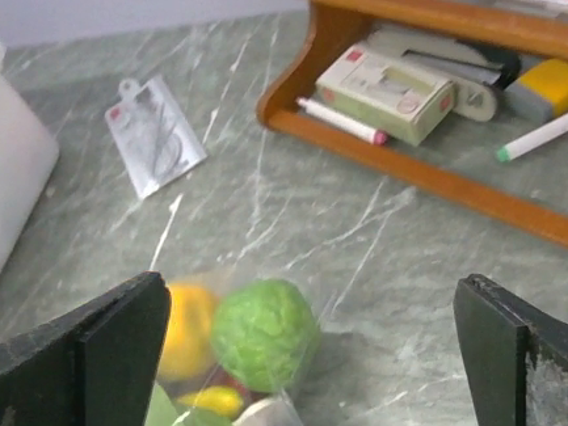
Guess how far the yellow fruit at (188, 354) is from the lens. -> roughly 39.0 centimeters
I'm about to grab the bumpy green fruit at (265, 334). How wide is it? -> roughly 6.9 centimeters
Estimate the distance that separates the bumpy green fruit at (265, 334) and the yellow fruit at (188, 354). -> roughly 6.5 centimeters
